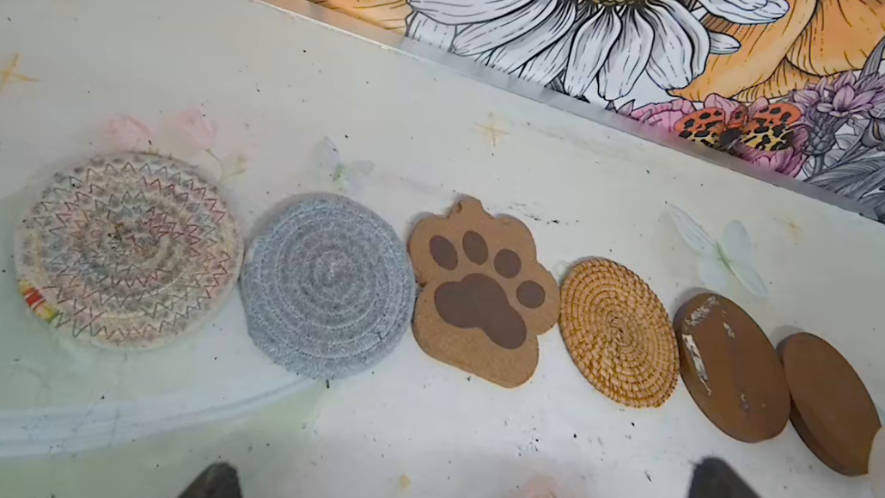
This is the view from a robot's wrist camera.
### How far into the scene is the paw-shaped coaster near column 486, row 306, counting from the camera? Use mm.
~389 mm

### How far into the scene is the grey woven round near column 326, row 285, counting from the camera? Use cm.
~34.6 cm

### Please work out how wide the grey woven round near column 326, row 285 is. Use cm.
~10.3 cm

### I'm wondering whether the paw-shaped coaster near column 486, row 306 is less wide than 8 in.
Yes

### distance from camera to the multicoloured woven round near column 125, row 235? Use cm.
~31.0 cm

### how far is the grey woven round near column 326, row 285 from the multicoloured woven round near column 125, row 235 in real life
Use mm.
~109 mm

